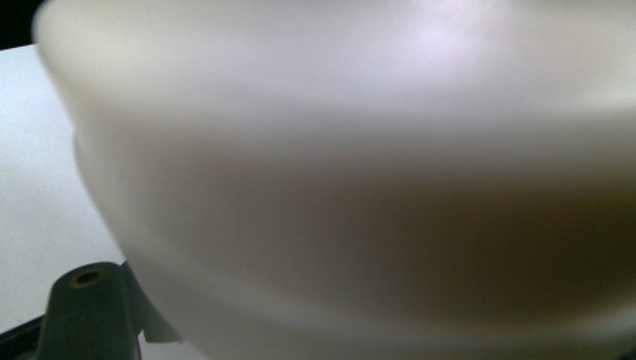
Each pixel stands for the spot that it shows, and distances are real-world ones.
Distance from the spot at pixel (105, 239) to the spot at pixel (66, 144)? Somewhere around 9.6cm.
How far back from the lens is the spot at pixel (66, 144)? 20.1cm, roughly.
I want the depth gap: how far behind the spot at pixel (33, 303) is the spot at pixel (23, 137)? 8.0cm, approximately.
